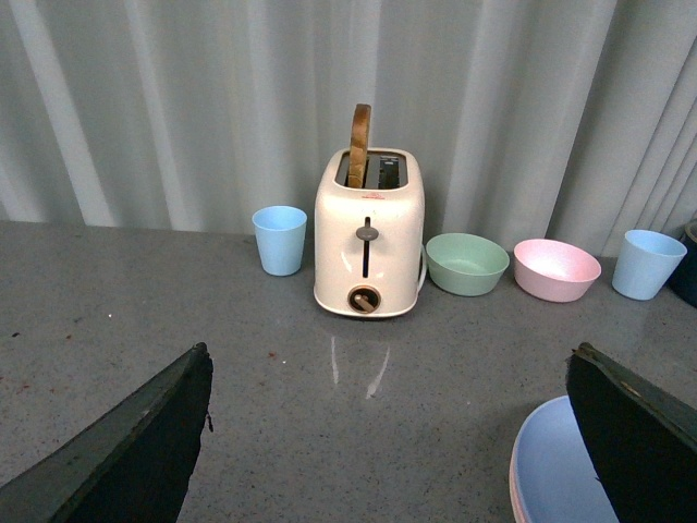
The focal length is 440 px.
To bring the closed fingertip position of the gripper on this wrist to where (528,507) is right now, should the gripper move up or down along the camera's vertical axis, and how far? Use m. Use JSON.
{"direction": "down", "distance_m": 0.157}

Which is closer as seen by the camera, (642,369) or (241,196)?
(642,369)

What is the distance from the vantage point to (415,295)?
21.99 inches

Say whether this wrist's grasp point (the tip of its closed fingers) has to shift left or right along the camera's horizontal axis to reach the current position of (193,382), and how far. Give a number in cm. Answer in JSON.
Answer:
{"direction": "left", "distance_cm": 4.0}

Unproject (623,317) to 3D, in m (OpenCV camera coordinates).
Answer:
(0.381, 0.068, 0.596)

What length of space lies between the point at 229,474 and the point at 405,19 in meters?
0.590

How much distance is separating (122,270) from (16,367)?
8.18 inches

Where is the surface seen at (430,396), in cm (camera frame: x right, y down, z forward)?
(8.8, 13.6, 46.1)

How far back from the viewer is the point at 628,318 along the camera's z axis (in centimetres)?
59.4

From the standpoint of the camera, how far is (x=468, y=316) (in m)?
0.584

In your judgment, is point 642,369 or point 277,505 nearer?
point 277,505

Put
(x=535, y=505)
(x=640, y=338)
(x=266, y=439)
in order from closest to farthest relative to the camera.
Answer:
(x=535, y=505) → (x=266, y=439) → (x=640, y=338)

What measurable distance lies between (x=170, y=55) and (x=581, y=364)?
26.75 inches

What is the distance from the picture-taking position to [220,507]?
35.0 centimetres

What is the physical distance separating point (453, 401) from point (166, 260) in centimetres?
48.1

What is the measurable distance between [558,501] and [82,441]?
385 millimetres

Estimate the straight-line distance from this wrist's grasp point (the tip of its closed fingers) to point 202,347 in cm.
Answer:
4.4

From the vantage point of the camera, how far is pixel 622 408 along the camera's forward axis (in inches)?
3.22

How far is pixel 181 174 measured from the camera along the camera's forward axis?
27.62 inches

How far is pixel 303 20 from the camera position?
594 mm

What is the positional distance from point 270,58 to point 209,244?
0.312m

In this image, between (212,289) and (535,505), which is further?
(212,289)

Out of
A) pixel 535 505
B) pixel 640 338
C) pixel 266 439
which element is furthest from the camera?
pixel 640 338

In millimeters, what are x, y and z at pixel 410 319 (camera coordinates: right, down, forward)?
(81, 68, 573)

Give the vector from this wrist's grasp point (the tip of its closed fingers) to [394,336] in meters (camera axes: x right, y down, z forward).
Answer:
(0.049, 0.063, 0.441)

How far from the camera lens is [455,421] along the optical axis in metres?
0.432

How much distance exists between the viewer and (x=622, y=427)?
8.2 cm
